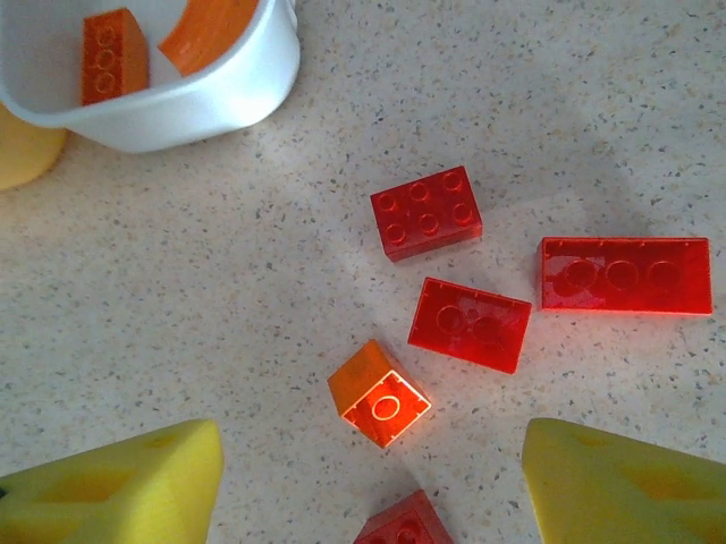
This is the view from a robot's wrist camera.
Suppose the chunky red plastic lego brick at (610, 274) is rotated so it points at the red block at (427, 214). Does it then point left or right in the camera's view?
left

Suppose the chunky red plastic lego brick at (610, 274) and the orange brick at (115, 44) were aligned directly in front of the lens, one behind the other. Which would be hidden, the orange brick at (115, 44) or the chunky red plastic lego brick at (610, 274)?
the orange brick

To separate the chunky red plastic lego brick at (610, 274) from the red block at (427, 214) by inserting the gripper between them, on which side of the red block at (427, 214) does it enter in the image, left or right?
right

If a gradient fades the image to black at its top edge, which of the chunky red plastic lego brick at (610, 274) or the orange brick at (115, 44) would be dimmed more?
the orange brick

